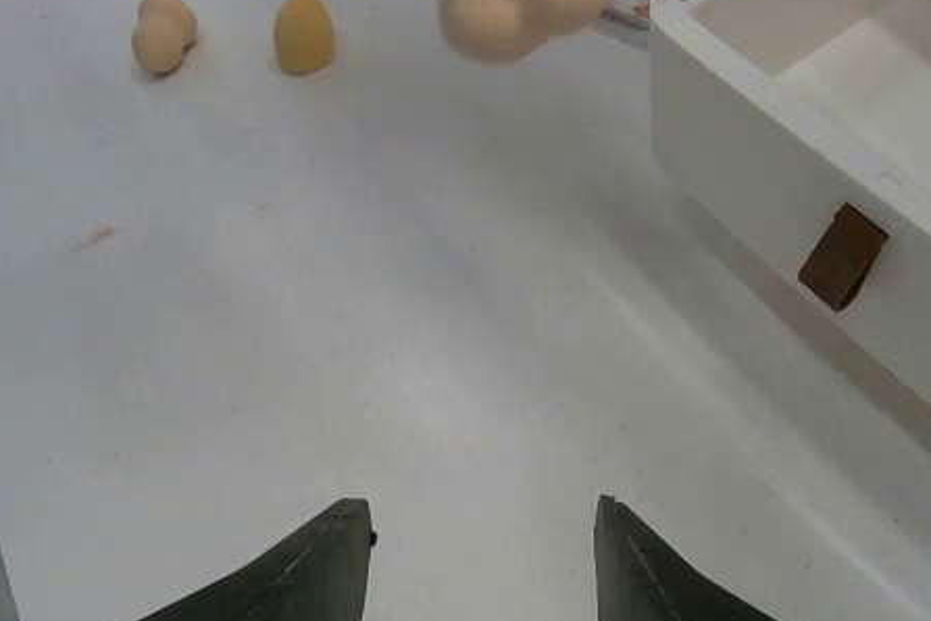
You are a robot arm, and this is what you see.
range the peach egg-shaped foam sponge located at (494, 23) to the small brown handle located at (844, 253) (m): 0.144
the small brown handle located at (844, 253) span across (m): 0.020
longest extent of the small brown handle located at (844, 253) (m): 0.034
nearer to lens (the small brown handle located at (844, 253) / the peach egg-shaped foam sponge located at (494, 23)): peach egg-shaped foam sponge
